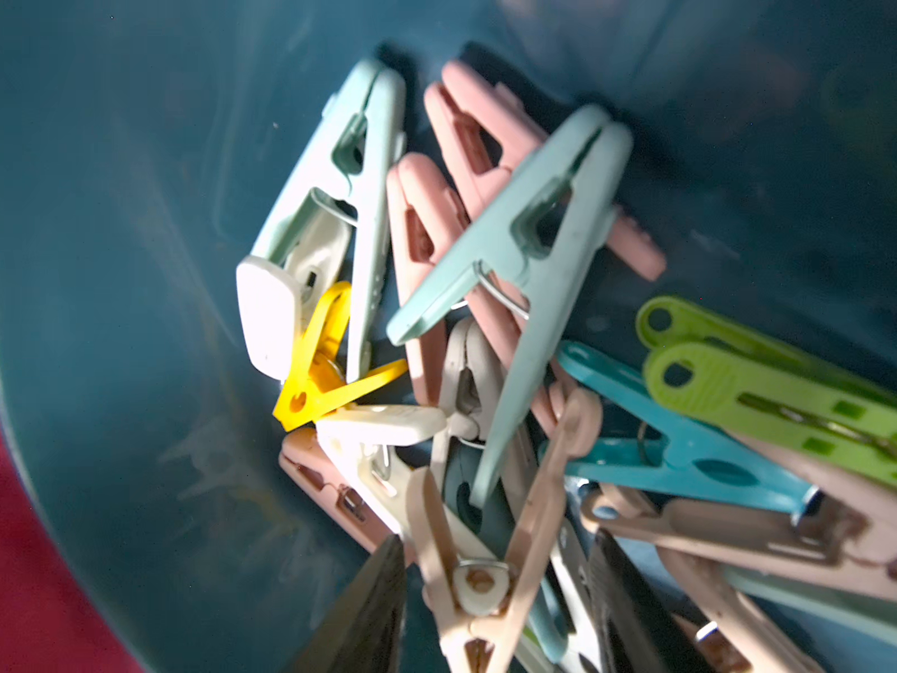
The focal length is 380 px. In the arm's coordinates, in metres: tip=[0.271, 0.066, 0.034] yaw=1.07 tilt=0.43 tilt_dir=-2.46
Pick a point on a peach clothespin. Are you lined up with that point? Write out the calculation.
Peach clothespin: pixel (480, 583)
Spot straight below the gripper: (495, 554)
Error right in the image ≈ 0.000 m
Error up in the image ≈ -0.001 m
Image right, in the arm's axes = (cos(yaw), sin(yaw)) = (cos(1.07), sin(1.07)) = (0.480, 0.877)
Image up, in the arm's axes = (-sin(yaw), cos(yaw)) = (-0.877, 0.480)
Move = error right × image right + error up × image up = 0.000 × (0.480, 0.877) + (-0.001) × (-0.877, 0.480) = (0.001, 0.000) m
New position = tip + move = (0.271, 0.066) + (0.001, 0.000) = (0.272, 0.066) m
Length of the move = √(0.001² + 0.000²) = 0.001 m
Lined up (within 0.02 m)? 0.001 < 0.02, so yes
